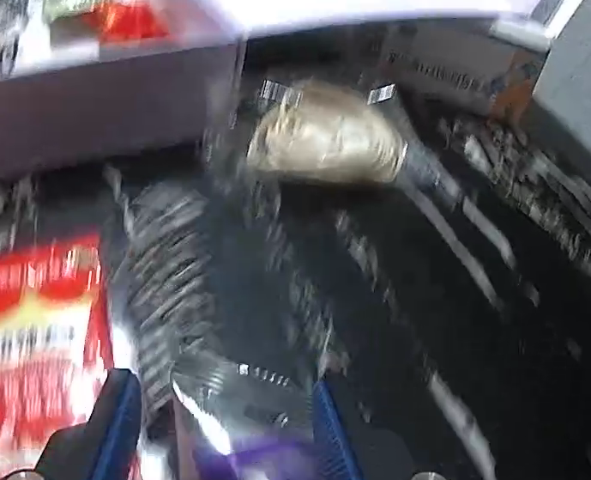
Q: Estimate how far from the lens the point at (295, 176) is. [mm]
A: roughly 254 millimetres
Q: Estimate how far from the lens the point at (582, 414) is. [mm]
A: roughly 207 millimetres
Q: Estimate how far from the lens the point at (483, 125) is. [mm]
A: roughly 355 millimetres
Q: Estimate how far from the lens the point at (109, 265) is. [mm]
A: roughly 207 millimetres
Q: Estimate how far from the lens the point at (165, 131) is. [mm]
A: roughly 259 millimetres
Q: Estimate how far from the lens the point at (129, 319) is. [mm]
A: roughly 192 millimetres
